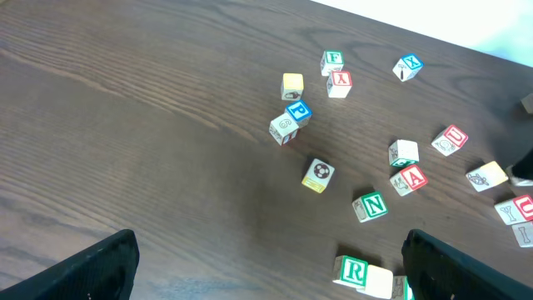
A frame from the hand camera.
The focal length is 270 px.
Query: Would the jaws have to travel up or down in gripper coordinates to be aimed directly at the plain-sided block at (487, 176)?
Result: Down.
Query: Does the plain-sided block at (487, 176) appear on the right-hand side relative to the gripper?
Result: Yes.
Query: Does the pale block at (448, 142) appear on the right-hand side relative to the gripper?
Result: Yes.
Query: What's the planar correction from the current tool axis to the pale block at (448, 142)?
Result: Right 0.269 m / down 0.094 m.
